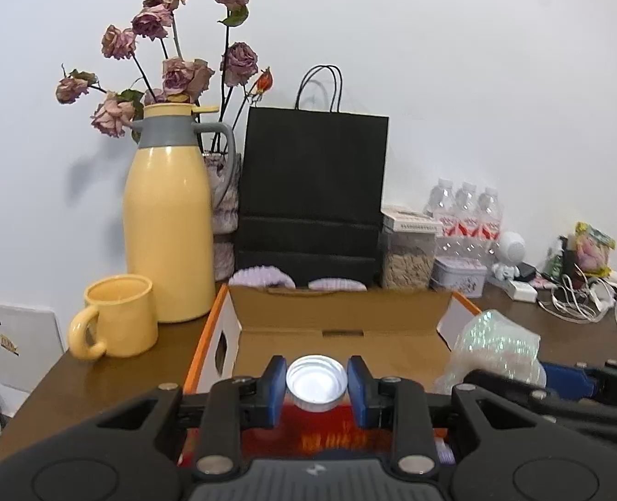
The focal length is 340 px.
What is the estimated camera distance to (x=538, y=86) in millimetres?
663

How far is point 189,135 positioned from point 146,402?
1.445 ft

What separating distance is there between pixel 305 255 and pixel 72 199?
58.9cm

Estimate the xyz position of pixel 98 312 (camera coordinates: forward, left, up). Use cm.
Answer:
(34.8, 25.2, -6.8)

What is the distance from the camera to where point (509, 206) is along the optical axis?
74.3 cm

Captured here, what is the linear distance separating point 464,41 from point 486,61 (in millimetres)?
71

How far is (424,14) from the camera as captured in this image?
61.5cm

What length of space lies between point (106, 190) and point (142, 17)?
435 mm

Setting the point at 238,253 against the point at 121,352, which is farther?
the point at 238,253

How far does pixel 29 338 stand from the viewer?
757 millimetres

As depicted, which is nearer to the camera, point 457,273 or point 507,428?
point 507,428

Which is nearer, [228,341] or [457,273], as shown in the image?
[228,341]

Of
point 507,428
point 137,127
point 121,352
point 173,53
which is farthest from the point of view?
point 173,53

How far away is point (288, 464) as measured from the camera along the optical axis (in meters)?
0.057

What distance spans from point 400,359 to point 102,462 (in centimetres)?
41.3

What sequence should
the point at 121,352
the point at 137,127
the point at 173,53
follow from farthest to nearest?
the point at 173,53
the point at 137,127
the point at 121,352

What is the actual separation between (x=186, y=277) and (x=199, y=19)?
566 millimetres

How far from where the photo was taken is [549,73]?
65.3 centimetres

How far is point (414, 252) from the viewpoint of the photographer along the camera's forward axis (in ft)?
2.081

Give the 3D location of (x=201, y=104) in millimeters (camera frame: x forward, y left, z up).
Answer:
(647, 222, 309)

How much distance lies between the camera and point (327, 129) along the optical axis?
582mm

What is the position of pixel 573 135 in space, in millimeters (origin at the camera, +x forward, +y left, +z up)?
(697, -722, 342)

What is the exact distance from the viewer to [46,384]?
0.955 feet
